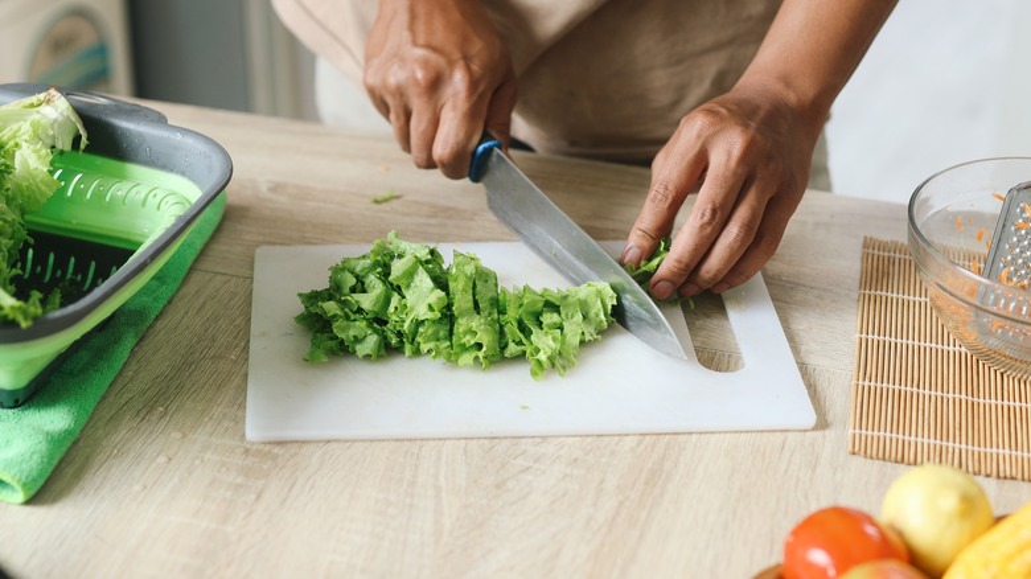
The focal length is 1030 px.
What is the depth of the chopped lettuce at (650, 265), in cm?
123.9
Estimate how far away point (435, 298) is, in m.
1.136
